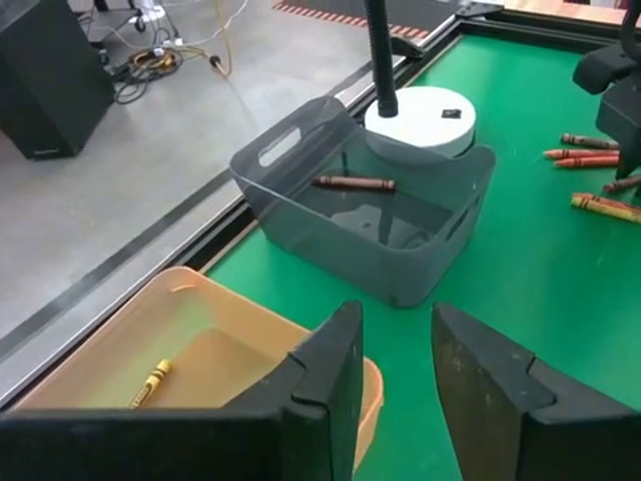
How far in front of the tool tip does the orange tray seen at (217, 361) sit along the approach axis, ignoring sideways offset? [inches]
7.4 inches more.
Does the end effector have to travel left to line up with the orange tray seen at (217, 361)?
yes
